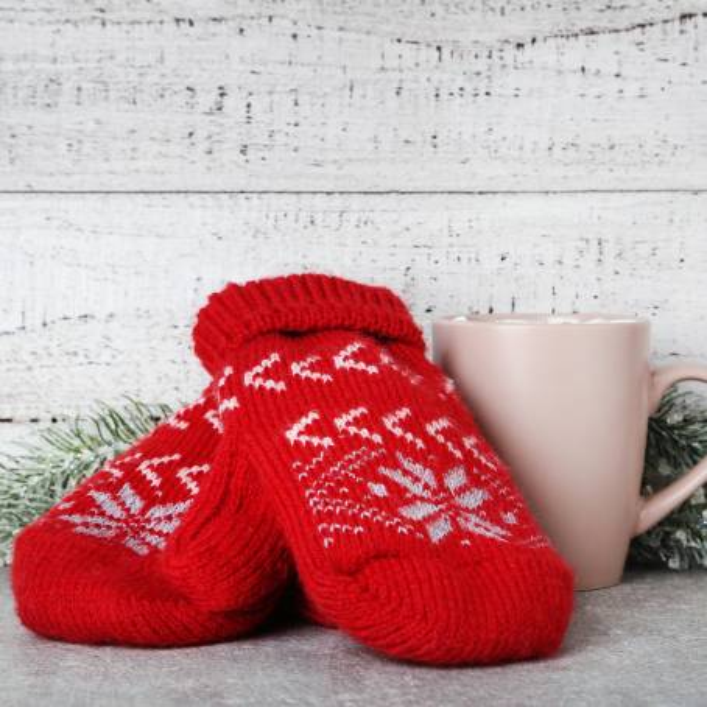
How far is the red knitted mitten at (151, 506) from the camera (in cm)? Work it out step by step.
Edges: (29, 630), (251, 468)
Physical size ~ 9.6 cm
Size in pixels = sqrt((251 - 29)**2 + (630 - 468)**2) = 275 px
Focal length ~ 1850 px
Depth = focal length * physical size / size in pixels = 1850 * 9.6 / 275 = 64.6 cm
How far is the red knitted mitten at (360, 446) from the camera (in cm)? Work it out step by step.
Edges: (255, 280), (492, 661)
Physical size ~ 15.7 cm
Size in pixels = sqrt((492 - 255)**2 + (661 - 280)**2) = 449 px
Depth = focal length * physical size / size in pixels = 1850 * 15.7 / 449 = 64.7 cm
